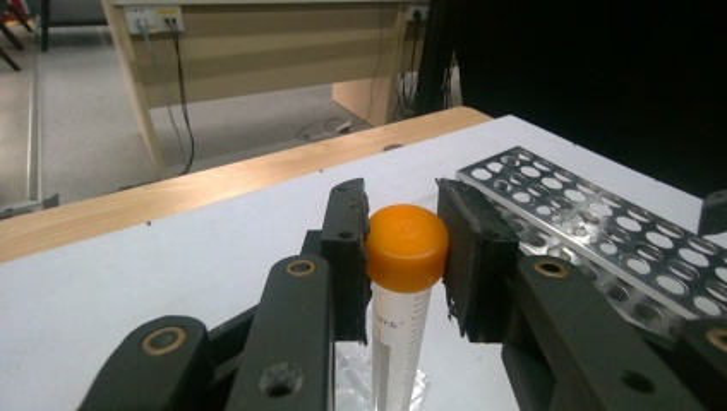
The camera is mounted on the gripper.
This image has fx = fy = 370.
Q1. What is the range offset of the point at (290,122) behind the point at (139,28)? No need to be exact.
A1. 0.89 m.

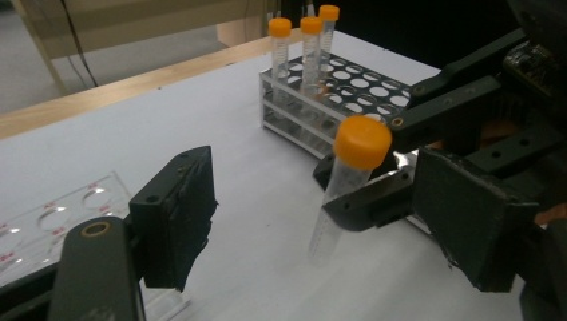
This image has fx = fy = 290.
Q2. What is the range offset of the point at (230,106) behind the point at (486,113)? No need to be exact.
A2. 0.26 m.

